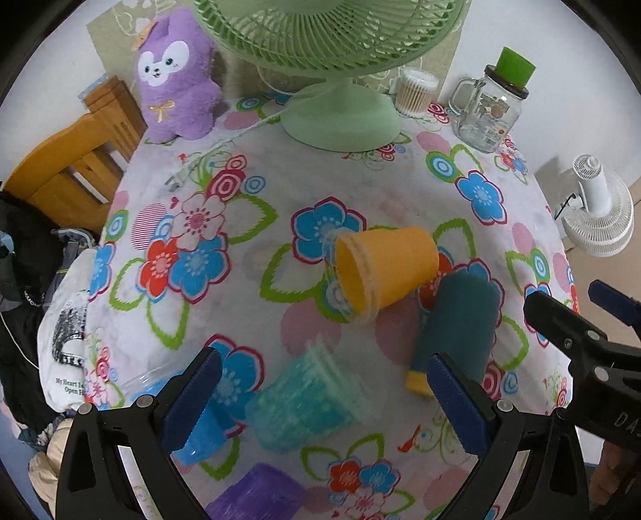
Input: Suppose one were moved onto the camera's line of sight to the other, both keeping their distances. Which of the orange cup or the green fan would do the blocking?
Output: the orange cup
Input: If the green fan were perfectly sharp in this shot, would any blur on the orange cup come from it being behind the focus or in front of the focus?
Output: in front of the focus
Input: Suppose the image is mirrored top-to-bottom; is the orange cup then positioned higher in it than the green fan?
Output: yes
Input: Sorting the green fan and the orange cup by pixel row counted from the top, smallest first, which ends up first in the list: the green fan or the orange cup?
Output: the green fan
